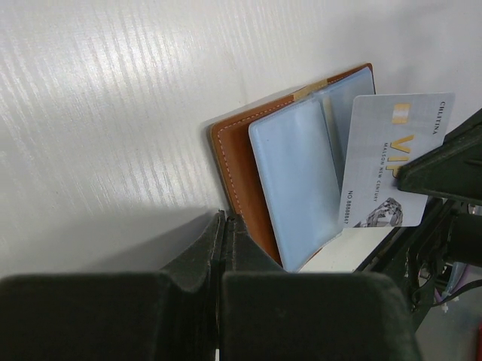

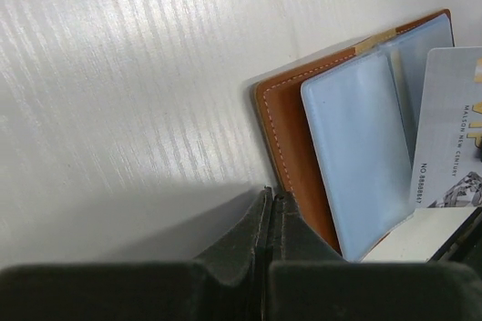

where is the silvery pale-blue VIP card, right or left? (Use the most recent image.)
right
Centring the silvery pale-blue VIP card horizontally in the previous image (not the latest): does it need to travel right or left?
left
